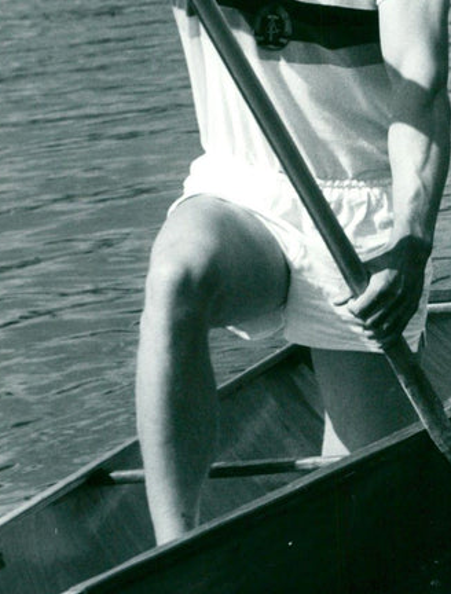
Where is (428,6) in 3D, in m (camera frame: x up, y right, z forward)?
(0.51, 0.35, 3.82)

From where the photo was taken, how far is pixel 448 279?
6.51m

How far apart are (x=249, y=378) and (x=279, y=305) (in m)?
0.91

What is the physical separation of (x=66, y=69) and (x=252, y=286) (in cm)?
591

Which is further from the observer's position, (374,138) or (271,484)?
(271,484)

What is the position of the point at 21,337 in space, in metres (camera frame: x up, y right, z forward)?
(-0.12, -0.59, 6.33)

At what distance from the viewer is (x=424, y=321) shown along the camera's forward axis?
4.17 meters

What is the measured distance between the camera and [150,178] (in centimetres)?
784

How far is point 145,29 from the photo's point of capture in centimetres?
1037

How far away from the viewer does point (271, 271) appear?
3969mm

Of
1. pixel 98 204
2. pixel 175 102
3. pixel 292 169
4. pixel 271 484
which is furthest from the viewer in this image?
pixel 175 102

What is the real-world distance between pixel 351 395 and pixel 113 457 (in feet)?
1.72

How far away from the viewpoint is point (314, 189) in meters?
3.82

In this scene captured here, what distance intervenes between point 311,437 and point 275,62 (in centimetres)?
132

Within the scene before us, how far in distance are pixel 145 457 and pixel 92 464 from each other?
483 mm

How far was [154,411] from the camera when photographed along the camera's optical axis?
12.8ft

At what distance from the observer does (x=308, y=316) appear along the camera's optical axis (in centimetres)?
405

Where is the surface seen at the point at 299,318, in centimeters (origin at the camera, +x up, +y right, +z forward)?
(-4, 14, 407)

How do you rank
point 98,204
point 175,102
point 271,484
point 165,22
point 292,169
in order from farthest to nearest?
point 165,22 > point 175,102 > point 98,204 > point 271,484 > point 292,169

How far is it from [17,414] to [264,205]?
193 centimetres

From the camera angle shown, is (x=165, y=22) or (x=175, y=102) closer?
(x=175, y=102)

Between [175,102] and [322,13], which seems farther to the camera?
[175,102]

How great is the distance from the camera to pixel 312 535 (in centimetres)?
418
